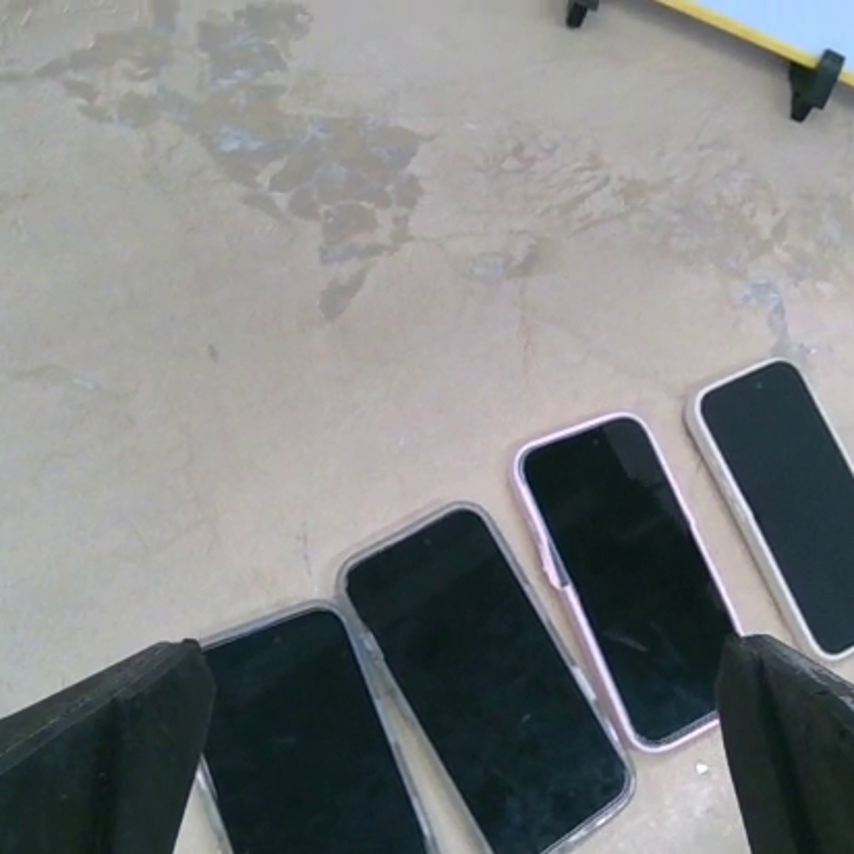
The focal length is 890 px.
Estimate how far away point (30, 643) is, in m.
0.335
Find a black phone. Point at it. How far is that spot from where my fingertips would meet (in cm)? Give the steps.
Where the fingertips would meet: pixel (466, 656), depth ≈ 14.8 cm
Black phone: pixel (320, 817), depth ≈ 34.5 cm
Ahead = object depth - fingertip depth = 34.5 - 14.8 = 19.7 cm
Right of the fingertips ≈ -6.7 cm
Down from the fingertips ≈ 9.6 cm
Straight-line distance = √(ahead² + right² + down²) = √(19.7² + (-6.7)² + 9.6²) = 22.9 cm
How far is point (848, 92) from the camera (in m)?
0.561
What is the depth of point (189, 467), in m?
0.371
